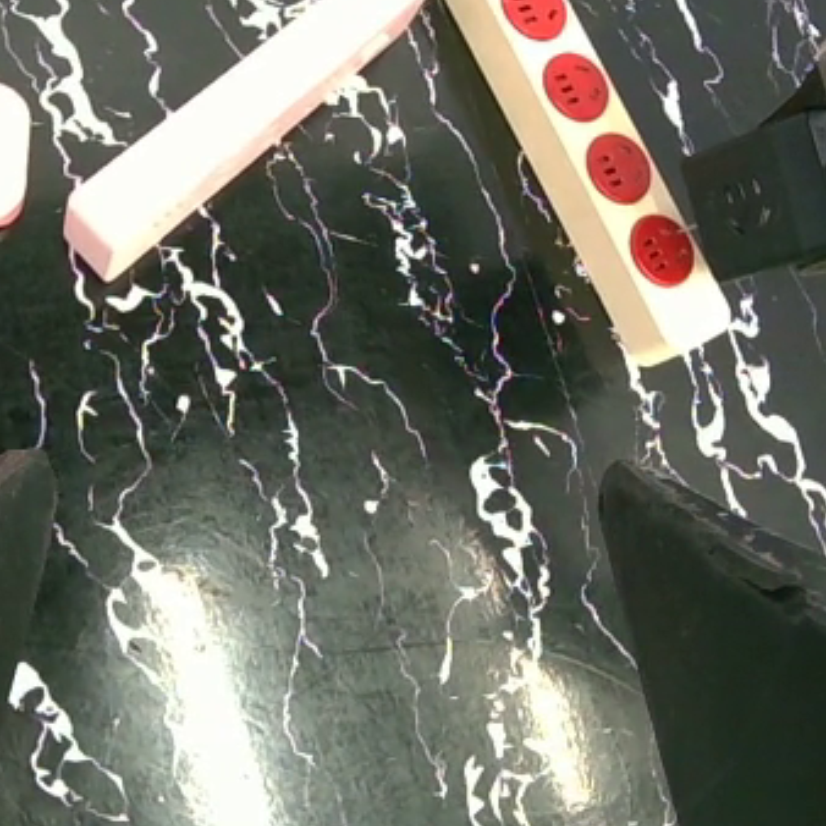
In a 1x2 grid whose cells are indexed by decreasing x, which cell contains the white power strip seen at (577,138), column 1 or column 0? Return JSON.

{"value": "column 0"}

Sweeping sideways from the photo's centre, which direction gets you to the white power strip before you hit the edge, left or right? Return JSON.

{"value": "right"}

